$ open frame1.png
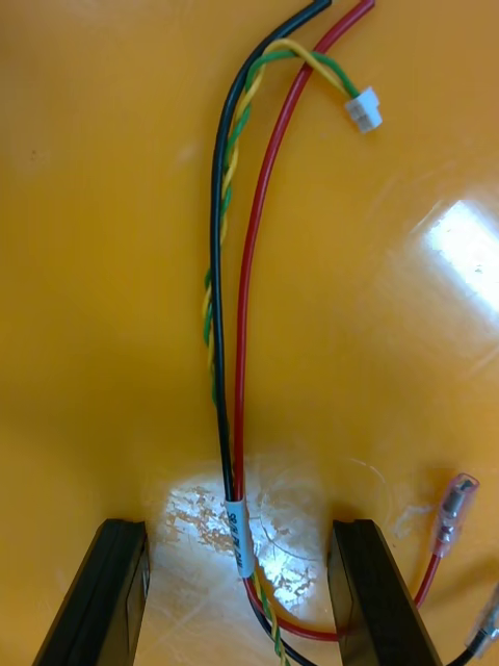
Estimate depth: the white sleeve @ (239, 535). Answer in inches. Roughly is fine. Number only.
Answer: 4
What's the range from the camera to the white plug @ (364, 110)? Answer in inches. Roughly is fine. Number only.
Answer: 3
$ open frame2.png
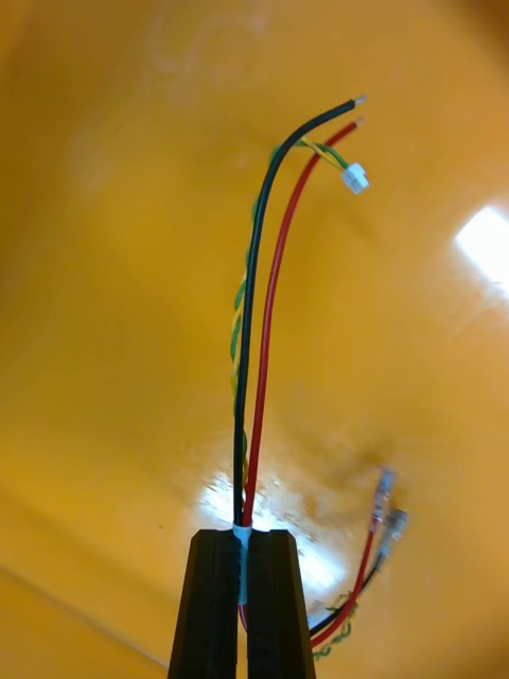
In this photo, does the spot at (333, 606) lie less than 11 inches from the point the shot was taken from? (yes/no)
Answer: yes
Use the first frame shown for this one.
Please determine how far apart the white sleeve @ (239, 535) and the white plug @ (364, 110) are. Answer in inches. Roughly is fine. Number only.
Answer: 4
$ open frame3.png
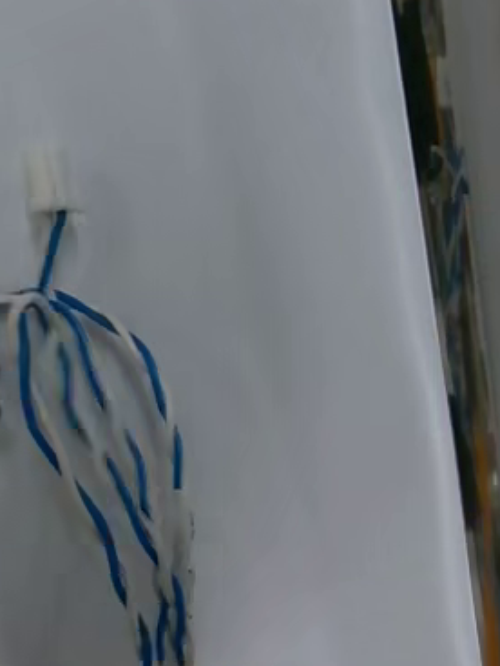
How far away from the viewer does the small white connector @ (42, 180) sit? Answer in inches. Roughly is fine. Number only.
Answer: 4
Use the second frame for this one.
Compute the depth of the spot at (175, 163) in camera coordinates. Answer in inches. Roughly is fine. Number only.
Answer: 5
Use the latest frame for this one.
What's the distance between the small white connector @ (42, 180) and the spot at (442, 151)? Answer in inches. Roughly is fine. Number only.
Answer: 2
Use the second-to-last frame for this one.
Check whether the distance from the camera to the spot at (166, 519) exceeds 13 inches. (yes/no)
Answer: no
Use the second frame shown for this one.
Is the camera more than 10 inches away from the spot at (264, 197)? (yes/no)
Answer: no
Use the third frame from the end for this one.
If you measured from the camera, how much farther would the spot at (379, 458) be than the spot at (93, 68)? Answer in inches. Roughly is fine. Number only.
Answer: 1
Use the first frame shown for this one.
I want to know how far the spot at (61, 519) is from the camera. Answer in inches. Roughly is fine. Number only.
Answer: 4
